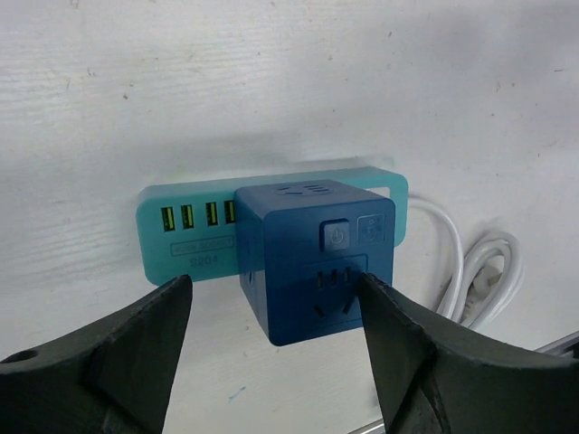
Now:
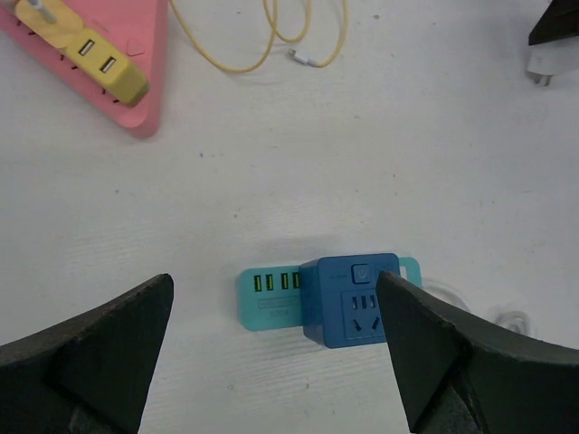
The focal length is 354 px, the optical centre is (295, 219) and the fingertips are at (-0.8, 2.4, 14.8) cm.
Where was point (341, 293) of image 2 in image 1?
[300, 266]
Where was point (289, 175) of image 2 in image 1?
[220, 23]
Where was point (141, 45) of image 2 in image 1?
out of view
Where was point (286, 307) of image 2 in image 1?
[215, 252]
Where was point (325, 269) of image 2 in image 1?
[276, 229]
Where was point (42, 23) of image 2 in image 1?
out of view
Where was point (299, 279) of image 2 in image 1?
[235, 210]
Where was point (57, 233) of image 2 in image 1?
out of view
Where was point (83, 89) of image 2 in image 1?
out of view
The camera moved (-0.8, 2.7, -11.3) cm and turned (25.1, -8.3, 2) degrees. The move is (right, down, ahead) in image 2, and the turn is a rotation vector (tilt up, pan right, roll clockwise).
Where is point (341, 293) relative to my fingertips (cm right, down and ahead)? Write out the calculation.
In image 1: (300, 266)
Lens distortion: small
Without the rotation = (300, 266) rotated by (-25.1, 8.3, -2) degrees = (363, 447)
Disparity in y = 447 − 293 = 154 px
Pixels from centre = 447 − 219 = 228 px
Depth = (focal length × move down − pixels from centre × move ahead) / disparity = (354 × 2.7 − 228 × (-11.3)) / 154 = (955.8 − (-2576.4)) / 154 = 3532.2 / 154 = 22.9 cm
Right of the camera = (x − centre x) × depth / focal length = (341 − 295) × 22.9 / 354 = 3.0 cm
Down from the camera = (y − centre y) × depth / focal length = (293 − 219) × 22.9 / 354 = 4.8 cm
Offset = (right, down, depth) − fingertips = (3.0, 4.8, 22.9) − (-0.8, 2.4, 14.8) = (3.8, 2.4, 8.1) cm
If I closed now, would that point be between the fingertips? no
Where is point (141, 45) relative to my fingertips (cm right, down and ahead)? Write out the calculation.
In image 1: out of view, so can't triangulate
Depth ≈ 28.2 cm
Right of the camera ≈ -12.4 cm
Down from the camera ≈ -14.1 cm
Offset = (right, down, depth) − fingertips = (-12.4, -14.1, 28.2) − (-0.8, 2.4, 14.8) = (-11.6, -16.5, 13.4) cm
If I closed now, would that point be between the fingertips? no
